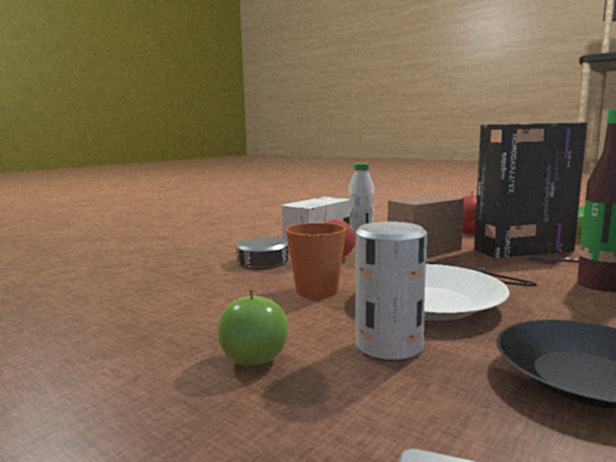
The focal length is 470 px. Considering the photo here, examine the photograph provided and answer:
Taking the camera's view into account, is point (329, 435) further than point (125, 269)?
No

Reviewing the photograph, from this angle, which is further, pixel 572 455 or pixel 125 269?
pixel 125 269

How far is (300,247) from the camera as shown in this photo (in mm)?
593

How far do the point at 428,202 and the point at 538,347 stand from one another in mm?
367

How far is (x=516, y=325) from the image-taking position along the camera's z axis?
462 mm

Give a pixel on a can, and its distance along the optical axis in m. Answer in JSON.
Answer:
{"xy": [390, 290], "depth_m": 0.424}

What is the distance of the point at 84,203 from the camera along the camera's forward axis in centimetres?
149.2

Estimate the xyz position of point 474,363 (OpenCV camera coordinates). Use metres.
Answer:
(0.153, 0.122, 0.437)

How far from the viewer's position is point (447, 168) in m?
2.455

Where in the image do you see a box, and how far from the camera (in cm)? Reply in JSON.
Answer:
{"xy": [433, 219], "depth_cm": 78.8}

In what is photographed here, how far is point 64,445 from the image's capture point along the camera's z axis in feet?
1.094

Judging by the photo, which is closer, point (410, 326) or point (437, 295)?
point (410, 326)

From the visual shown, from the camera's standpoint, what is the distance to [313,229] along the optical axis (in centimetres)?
65.7

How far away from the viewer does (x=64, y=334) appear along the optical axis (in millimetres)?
518

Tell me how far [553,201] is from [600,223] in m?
0.185

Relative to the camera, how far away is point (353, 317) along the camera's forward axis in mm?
550

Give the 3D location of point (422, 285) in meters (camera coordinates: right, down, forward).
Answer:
(0.105, 0.050, 0.436)

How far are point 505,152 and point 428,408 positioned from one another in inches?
20.04

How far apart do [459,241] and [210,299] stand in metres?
0.453
